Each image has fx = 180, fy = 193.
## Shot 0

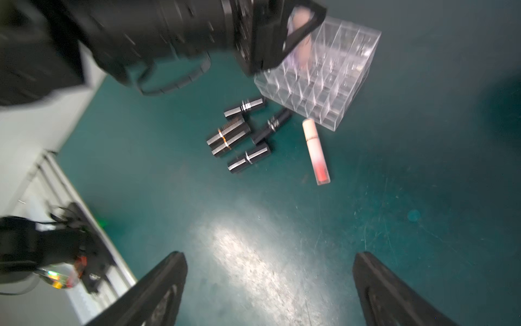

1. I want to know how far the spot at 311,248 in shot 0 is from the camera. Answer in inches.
10 inches from the camera.
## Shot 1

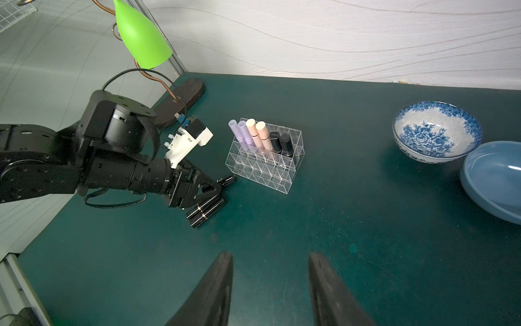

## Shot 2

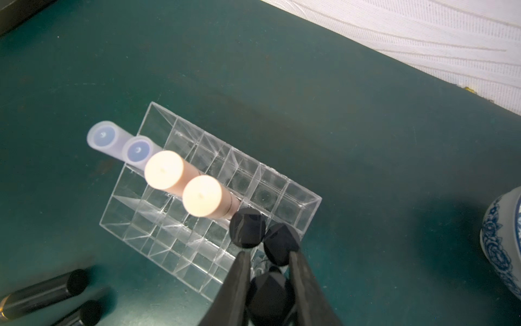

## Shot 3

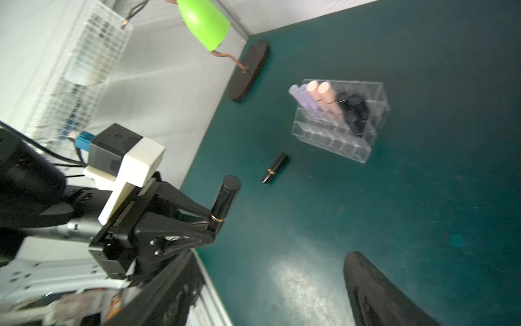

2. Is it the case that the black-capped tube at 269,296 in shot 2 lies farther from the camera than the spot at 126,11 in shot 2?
no
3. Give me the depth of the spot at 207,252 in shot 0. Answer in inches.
It's 12 inches away.
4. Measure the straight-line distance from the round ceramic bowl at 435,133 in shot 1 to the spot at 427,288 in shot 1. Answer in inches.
roughly 10 inches
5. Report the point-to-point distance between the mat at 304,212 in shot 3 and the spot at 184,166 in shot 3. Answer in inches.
Roughly 23 inches.
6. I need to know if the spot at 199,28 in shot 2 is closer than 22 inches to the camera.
yes
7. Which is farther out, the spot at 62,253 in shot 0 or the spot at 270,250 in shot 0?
The spot at 62,253 in shot 0 sits farther back.
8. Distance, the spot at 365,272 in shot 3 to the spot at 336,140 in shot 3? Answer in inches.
approx 12 inches
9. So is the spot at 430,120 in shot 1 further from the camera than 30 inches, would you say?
no
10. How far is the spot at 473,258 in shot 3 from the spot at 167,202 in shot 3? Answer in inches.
~14 inches
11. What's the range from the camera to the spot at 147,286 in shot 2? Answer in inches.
7 inches, roughly.
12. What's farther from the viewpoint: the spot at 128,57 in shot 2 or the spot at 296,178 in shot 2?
I'd go with the spot at 128,57 in shot 2.
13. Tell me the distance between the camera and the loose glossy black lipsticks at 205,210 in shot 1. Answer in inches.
I'd estimate 15 inches.
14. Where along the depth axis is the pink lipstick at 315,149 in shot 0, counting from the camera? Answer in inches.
The camera is 11 inches from the pink lipstick at 315,149 in shot 0.
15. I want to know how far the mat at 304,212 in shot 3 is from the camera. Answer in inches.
14 inches, roughly.
